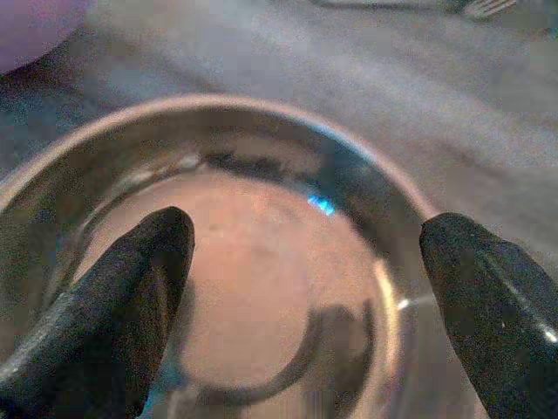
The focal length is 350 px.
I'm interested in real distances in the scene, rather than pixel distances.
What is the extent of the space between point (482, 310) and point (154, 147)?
0.121m

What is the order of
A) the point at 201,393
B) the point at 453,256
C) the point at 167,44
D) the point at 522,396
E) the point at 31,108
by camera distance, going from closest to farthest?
the point at 522,396
the point at 453,256
the point at 201,393
the point at 31,108
the point at 167,44

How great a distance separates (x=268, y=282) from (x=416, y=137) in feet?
0.368

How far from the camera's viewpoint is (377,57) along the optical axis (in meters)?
0.216

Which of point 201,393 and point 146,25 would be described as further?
point 146,25

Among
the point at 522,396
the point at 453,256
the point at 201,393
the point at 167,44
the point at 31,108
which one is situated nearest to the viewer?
the point at 522,396

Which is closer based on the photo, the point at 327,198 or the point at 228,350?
the point at 228,350

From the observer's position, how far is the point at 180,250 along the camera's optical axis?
0.089 m

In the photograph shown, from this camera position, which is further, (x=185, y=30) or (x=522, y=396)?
(x=185, y=30)

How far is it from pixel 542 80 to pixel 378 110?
0.139m

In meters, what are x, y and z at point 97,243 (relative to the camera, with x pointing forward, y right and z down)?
(0.128, -0.066, 0.014)

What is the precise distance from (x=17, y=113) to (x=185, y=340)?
0.117 metres

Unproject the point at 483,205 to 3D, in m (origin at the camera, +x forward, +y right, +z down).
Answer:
(0.166, 0.097, 0.001)

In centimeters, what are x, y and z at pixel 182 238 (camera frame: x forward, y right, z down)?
(9.2, -2.5, 0.9)

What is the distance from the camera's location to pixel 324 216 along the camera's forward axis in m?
0.148

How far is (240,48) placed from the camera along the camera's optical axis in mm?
196

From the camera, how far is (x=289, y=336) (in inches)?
4.74

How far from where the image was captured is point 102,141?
126mm

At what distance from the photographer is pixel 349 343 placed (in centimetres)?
12.2

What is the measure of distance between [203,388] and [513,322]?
88 millimetres

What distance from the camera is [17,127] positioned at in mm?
141

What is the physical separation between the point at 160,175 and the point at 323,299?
0.081 m

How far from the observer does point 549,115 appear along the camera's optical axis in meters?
0.218
